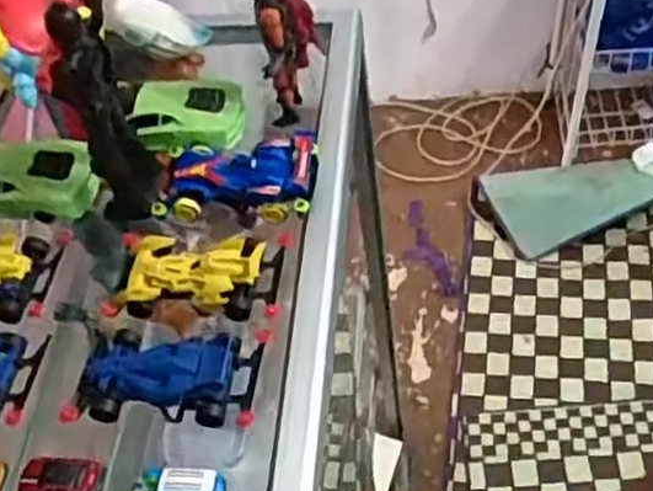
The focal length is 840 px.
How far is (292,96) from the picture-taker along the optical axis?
2.699ft

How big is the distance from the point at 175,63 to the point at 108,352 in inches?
14.20

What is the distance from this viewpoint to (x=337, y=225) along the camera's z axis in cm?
128.4

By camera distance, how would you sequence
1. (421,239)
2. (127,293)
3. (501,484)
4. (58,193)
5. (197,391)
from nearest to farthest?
(197,391), (127,293), (58,193), (501,484), (421,239)

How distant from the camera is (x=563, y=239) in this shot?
2095mm

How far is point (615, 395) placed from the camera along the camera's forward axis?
1820mm

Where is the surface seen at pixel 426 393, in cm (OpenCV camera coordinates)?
(22.3, 32.9, 185.6)

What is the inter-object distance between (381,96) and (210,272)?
1.883 m

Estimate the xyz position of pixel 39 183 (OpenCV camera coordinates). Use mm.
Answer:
(-253, -54, 779)

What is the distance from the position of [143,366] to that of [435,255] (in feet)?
5.097

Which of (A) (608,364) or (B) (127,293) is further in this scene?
(A) (608,364)

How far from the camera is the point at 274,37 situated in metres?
0.767

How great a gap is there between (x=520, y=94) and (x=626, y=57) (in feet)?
1.684

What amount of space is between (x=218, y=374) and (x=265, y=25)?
0.317 m

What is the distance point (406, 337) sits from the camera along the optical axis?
6.407ft

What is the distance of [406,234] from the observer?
2444 millimetres

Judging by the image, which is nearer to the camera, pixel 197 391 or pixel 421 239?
pixel 197 391

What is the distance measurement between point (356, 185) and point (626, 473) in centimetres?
94.0

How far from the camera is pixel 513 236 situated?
214.4cm

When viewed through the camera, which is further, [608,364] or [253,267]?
[608,364]

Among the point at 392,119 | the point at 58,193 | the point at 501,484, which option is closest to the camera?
the point at 58,193

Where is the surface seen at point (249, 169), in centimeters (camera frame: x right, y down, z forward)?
(-6.8, -6.7, 76.6)

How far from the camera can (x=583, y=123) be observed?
2140 mm
